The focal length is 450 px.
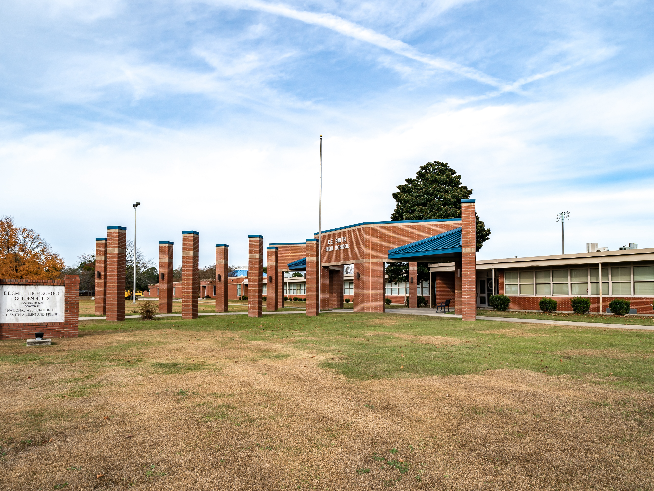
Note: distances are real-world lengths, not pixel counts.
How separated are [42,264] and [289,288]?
32.2 meters

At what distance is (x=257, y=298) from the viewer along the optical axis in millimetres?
25662

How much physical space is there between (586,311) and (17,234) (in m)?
42.7

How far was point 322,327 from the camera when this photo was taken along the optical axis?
19.0 meters

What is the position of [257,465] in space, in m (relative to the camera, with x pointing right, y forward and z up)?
(-0.69, 4.54, -2.20)

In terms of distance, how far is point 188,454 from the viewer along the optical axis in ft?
15.8

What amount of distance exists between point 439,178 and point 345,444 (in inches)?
1387

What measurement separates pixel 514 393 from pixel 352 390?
261cm

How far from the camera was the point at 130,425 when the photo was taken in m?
5.77

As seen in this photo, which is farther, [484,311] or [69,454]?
[484,311]

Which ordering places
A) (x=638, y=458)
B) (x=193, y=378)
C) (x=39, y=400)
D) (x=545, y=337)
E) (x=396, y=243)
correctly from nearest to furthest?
1. (x=638, y=458)
2. (x=39, y=400)
3. (x=193, y=378)
4. (x=545, y=337)
5. (x=396, y=243)

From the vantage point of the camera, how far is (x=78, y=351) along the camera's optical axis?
1187 centimetres

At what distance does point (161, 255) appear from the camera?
2991 centimetres

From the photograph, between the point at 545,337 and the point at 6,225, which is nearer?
the point at 545,337

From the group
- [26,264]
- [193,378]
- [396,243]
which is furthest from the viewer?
[26,264]

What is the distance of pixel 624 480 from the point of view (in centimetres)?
415

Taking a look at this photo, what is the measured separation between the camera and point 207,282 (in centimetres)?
7162

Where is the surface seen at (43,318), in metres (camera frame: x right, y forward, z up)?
(-9.17, 14.78, -2.35)

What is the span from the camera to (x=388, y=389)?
7.53 metres

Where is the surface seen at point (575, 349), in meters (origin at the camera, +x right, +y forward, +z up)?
(6.58, 11.93, -2.75)

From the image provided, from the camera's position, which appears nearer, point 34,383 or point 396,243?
point 34,383

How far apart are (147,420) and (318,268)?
22771 millimetres

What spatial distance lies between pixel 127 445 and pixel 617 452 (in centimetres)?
531
